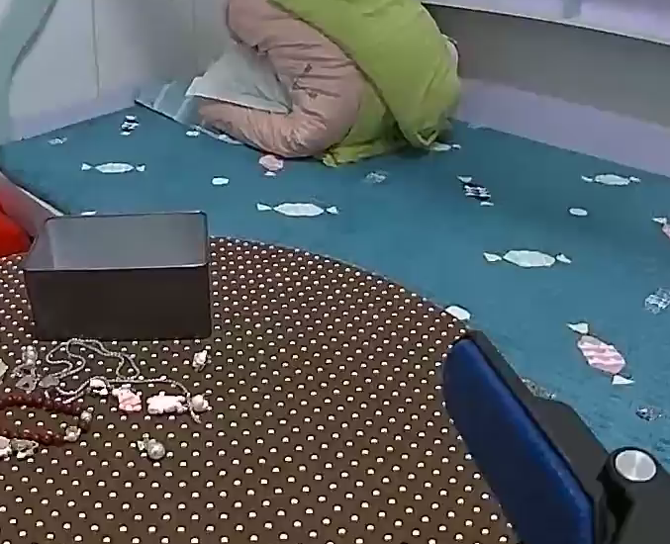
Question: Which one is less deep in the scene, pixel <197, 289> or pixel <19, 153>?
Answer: That would be pixel <197, 289>.

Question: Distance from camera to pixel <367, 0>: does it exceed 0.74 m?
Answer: Yes

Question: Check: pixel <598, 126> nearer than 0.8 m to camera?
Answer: No

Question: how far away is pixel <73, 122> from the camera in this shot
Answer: 1.72 m.

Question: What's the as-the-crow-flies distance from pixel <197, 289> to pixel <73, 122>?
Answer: About 1.52 m apart.

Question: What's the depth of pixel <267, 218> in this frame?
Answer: 1.29 m.

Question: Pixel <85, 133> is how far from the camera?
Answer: 1.65 m or so.

